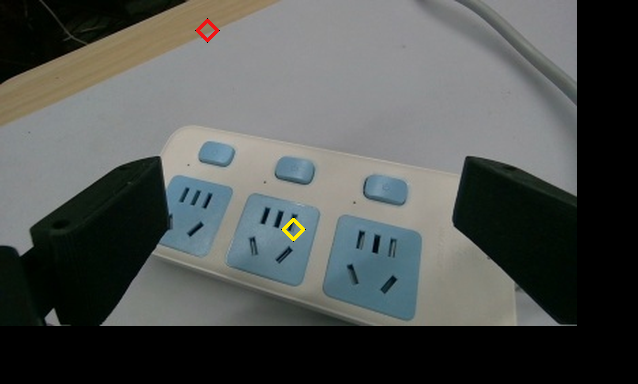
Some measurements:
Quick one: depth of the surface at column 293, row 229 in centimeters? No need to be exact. 13 centimeters
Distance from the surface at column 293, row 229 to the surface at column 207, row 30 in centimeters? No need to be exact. 24 centimeters
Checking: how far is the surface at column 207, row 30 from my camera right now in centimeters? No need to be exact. 29 centimeters
